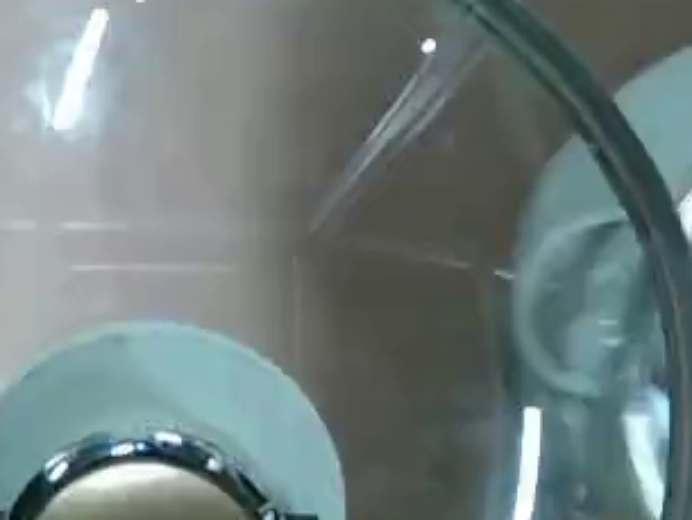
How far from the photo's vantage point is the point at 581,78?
0.193 metres

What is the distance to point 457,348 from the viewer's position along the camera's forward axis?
0.415 m

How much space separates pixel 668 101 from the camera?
39.4 cm

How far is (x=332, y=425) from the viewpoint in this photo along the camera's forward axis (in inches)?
16.42

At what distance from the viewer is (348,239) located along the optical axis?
1.374ft

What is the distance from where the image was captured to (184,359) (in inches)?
5.96

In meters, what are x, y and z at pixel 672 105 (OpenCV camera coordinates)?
(0.133, -0.064, 0.389)

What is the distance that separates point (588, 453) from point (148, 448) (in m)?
0.143

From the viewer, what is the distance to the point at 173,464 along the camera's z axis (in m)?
0.128

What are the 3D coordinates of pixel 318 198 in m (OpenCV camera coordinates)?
(-0.013, -0.028, 0.408)

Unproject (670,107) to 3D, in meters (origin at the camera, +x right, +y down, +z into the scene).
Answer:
(0.132, -0.063, 0.389)

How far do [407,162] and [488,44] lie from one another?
0.652 feet

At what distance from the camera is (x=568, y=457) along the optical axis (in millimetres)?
249

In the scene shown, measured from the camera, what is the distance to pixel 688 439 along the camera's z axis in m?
0.196
